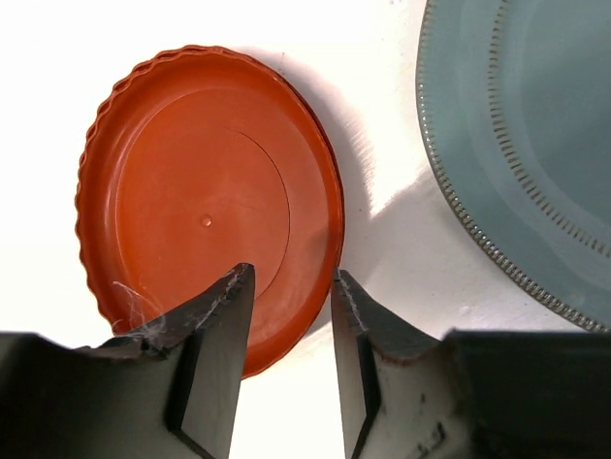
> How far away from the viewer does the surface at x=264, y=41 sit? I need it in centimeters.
19.8
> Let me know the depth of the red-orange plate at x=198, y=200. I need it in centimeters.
22.3
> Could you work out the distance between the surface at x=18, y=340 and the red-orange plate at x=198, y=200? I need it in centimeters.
19.4
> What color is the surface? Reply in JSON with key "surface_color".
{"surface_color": "white"}
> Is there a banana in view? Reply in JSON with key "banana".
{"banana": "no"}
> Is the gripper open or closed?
The gripper is open.
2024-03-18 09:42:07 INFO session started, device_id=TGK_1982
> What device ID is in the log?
TGK_1982
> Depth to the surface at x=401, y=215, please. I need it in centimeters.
18.1
